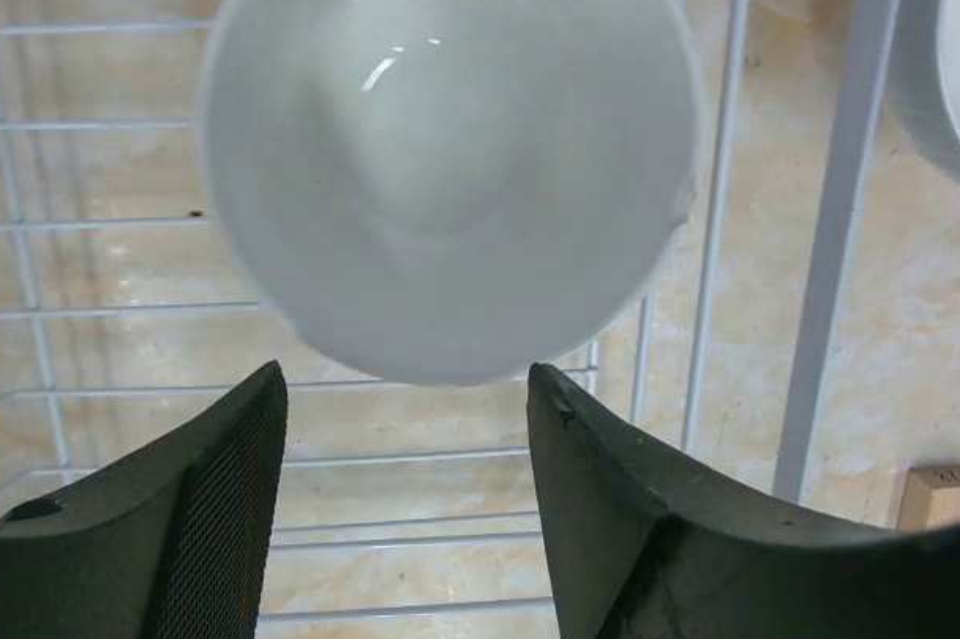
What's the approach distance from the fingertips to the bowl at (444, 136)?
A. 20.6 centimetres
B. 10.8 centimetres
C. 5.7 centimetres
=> B
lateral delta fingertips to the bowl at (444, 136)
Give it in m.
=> 0.012 metres to the right
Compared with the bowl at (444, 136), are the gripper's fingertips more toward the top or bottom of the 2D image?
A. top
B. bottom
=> B
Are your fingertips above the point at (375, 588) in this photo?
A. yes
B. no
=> A
